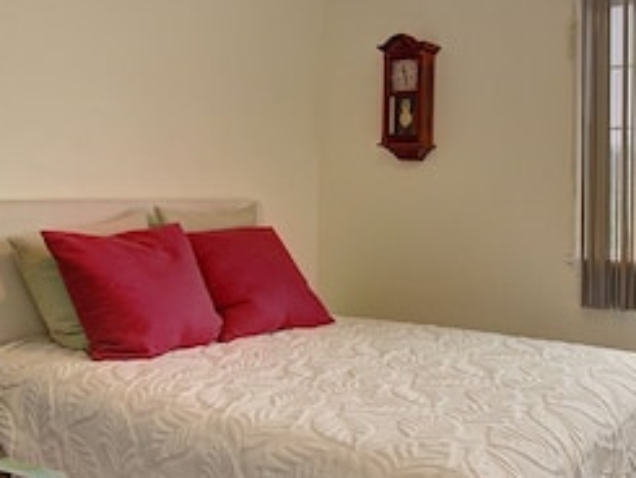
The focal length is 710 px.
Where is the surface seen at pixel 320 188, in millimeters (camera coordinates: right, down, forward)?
(27, -304, 4123)

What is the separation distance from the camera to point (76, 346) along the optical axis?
2.48 m

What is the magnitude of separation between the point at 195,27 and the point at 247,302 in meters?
1.44

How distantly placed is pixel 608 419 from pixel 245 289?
56.1 inches

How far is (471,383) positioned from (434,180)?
5.70ft

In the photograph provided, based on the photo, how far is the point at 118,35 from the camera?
3050 mm

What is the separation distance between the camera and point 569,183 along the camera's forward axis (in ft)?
10.3

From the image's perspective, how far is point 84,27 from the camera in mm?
2919

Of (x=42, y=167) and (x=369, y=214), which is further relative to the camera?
(x=369, y=214)

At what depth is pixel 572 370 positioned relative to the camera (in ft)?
7.13

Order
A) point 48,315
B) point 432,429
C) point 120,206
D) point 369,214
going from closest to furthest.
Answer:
point 432,429, point 48,315, point 120,206, point 369,214

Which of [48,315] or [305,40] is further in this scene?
[305,40]

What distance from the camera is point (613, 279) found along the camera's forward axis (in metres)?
3.01

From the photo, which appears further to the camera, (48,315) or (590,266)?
(590,266)

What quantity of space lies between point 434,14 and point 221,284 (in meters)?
1.83

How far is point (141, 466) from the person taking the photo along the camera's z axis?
6.11ft

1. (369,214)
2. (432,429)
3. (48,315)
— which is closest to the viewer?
(432,429)

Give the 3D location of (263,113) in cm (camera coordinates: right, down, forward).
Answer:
(-28, -68, 377)

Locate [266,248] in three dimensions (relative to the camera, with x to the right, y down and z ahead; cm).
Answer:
(-21, 3, 298)

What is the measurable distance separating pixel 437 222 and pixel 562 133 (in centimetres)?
79

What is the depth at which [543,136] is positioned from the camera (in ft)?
10.6

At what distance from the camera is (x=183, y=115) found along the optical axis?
3.36 metres

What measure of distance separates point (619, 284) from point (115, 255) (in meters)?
2.06
